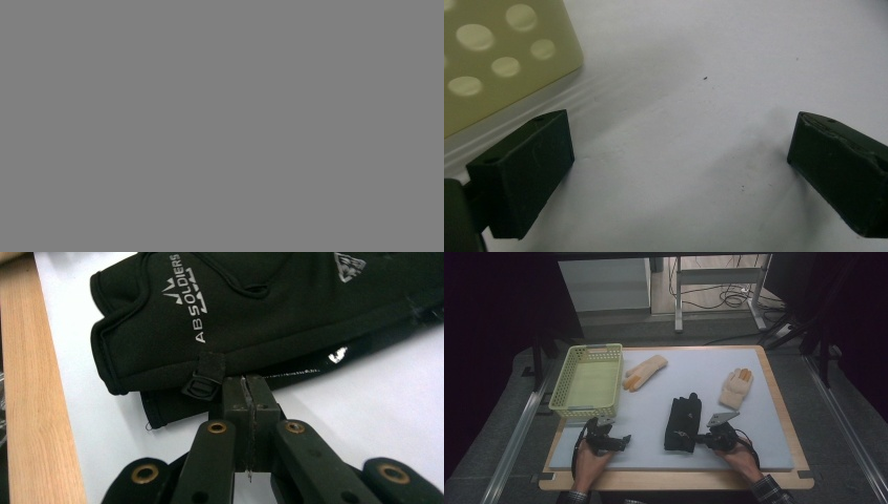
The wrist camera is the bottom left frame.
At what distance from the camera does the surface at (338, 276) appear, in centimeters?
Maybe 12.3 cm.
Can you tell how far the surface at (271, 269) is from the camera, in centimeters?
That's 12.0 cm.
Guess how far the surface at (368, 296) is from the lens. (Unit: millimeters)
It's roughly 116 mm from the lens.
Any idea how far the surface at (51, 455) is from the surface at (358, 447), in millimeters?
They're about 163 mm apart.
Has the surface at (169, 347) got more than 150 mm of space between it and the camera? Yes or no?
no
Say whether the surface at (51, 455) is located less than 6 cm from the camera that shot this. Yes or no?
no
